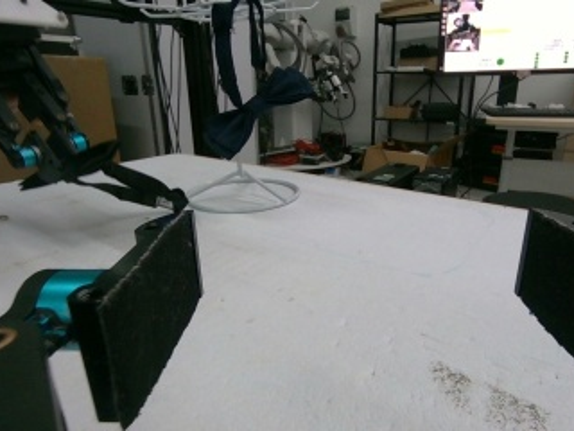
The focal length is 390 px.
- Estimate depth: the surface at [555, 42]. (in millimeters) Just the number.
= 1418
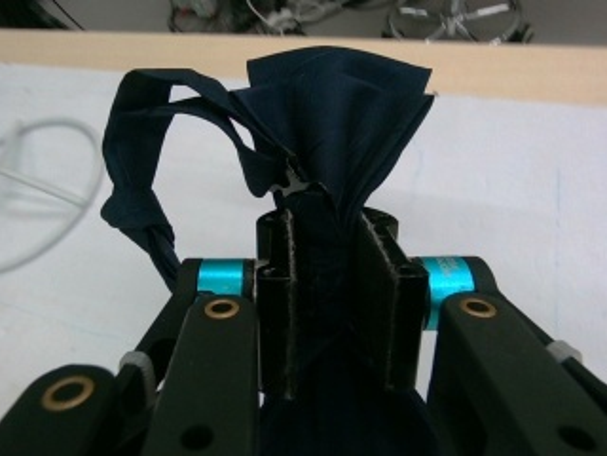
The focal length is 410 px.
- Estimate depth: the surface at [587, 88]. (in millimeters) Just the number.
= 276
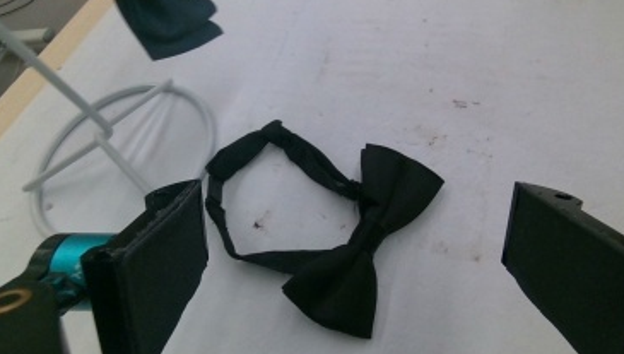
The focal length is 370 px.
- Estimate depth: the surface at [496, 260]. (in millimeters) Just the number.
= 182
